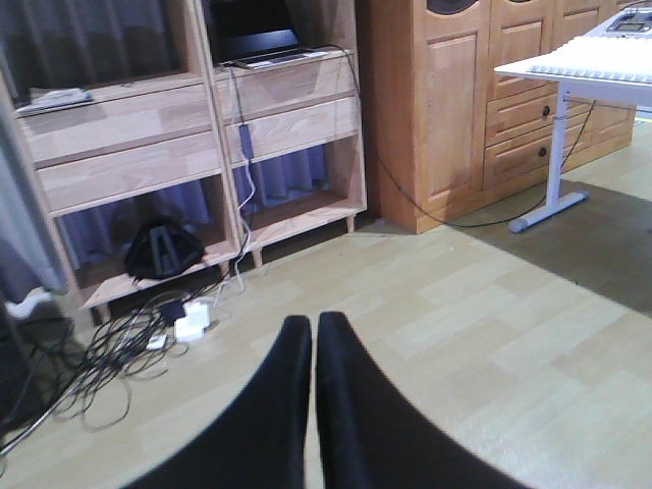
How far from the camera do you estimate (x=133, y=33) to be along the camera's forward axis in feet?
5.964

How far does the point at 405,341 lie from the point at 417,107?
87.6cm

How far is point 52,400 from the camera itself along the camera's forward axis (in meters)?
1.448

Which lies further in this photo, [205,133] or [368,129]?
[368,129]

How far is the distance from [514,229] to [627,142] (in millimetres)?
1247

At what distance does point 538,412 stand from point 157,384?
3.364ft

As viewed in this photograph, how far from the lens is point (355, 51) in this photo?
1.867 meters

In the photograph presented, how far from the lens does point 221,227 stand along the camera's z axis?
203.2 cm

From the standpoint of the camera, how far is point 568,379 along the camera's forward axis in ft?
4.341

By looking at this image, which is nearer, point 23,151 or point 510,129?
point 23,151

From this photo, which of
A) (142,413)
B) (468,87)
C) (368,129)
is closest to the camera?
(142,413)

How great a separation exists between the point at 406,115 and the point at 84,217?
128.5 cm

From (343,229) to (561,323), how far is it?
3.212 feet

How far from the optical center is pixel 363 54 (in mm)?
2029

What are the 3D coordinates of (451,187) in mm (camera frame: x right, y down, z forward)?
(582, -148, 2139)

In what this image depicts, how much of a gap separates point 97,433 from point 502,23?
1970 mm

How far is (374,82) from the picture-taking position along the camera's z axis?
202.5cm

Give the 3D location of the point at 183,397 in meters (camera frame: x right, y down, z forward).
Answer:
(-0.362, 0.486, 1.411)

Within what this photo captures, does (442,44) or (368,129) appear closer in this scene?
(442,44)

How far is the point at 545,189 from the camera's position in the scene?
238.6 centimetres

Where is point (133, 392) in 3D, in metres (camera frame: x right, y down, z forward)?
(-0.515, 0.486, 1.454)

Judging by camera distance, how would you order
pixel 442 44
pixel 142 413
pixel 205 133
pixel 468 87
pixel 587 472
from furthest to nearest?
pixel 468 87
pixel 442 44
pixel 205 133
pixel 142 413
pixel 587 472

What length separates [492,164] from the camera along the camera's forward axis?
2237mm
